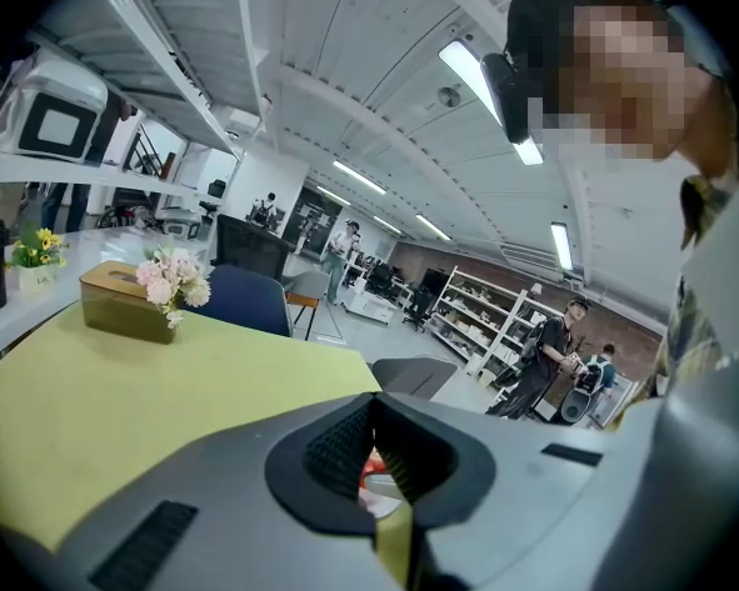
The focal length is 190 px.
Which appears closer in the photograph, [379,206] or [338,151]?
[338,151]

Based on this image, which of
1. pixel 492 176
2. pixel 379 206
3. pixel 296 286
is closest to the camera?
pixel 296 286

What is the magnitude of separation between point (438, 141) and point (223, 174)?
5061mm

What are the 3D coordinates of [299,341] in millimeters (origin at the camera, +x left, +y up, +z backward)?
(214, -141, -547)

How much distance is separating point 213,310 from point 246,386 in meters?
0.45

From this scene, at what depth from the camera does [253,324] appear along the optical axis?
0.66m

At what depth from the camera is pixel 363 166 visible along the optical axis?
382.3 cm

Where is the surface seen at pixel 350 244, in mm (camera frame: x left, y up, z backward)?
(329, 905, -3255)

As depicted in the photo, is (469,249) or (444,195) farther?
(469,249)

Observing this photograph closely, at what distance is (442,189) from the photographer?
9.961ft

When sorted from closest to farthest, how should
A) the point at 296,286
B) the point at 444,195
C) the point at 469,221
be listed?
the point at 296,286, the point at 444,195, the point at 469,221

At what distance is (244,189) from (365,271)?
3.80 m

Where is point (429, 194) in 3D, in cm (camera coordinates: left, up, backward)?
(-128.6, 218.4, -370.3)

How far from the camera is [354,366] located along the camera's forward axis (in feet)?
1.85

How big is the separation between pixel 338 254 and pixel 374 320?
5.019ft

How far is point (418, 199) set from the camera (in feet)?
13.86

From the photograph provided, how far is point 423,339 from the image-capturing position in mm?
4168

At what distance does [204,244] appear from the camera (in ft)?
4.62

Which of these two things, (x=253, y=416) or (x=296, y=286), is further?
(x=296, y=286)

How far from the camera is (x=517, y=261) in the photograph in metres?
3.65

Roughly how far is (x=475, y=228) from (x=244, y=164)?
5.84 metres

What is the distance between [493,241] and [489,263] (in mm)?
774

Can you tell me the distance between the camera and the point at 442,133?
1901 mm
